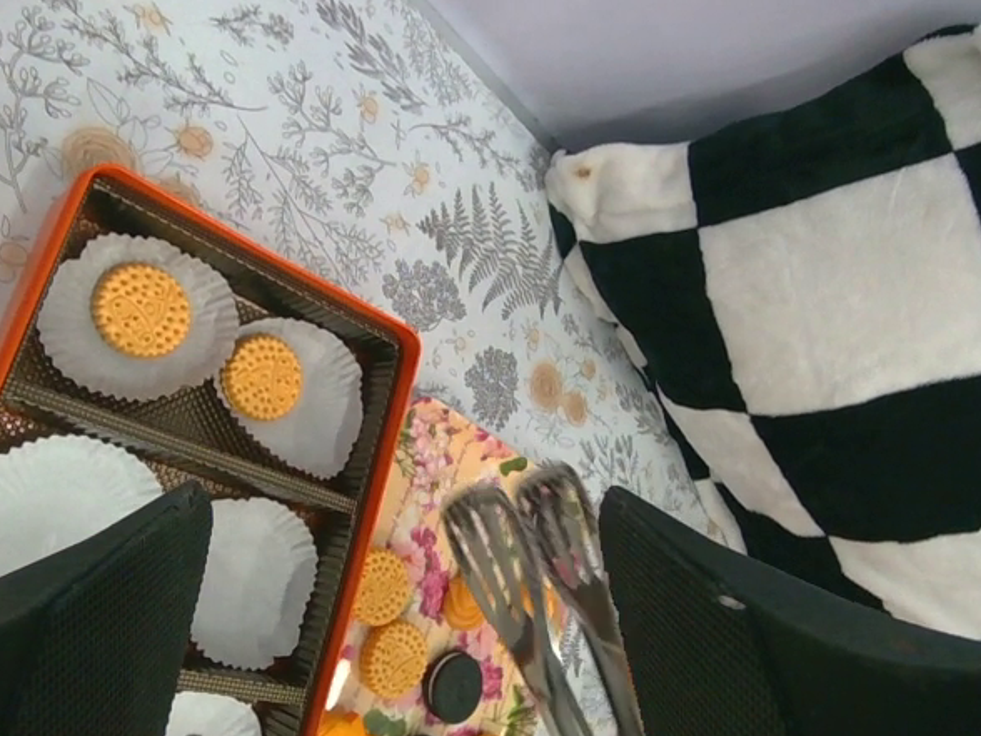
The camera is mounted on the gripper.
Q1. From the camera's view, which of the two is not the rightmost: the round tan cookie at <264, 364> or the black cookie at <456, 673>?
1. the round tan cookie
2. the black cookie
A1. 1. the round tan cookie

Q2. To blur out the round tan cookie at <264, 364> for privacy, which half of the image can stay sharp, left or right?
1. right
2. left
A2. 1. right

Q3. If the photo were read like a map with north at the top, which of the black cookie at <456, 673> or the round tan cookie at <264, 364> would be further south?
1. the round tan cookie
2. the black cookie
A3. 2. the black cookie

